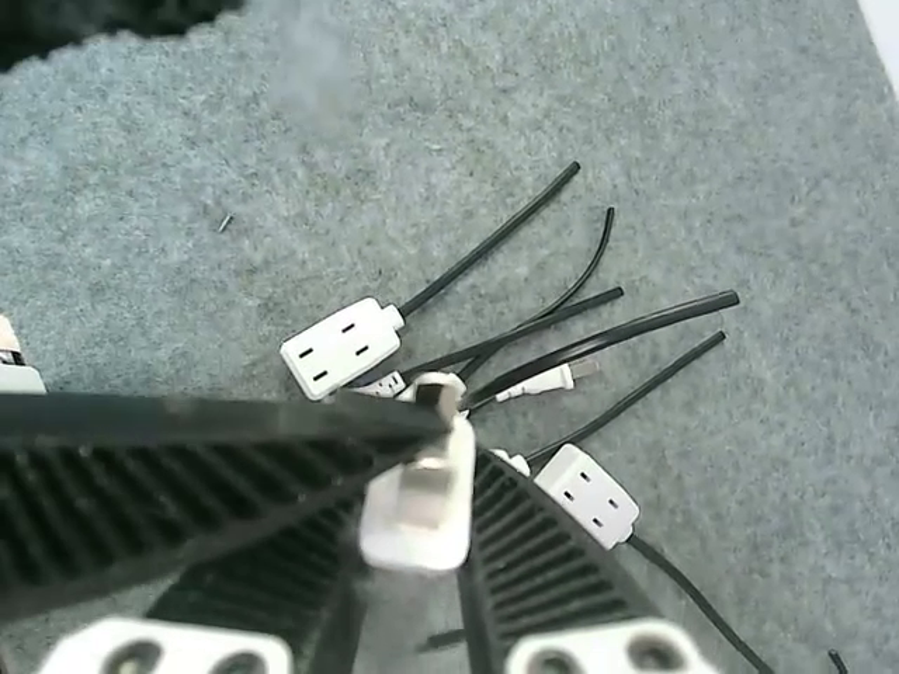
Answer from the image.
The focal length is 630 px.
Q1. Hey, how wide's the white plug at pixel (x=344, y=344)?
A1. 3.0 centimeters

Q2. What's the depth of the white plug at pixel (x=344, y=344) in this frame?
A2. 28.5 centimeters

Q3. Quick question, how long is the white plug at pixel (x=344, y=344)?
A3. 5.7 centimeters

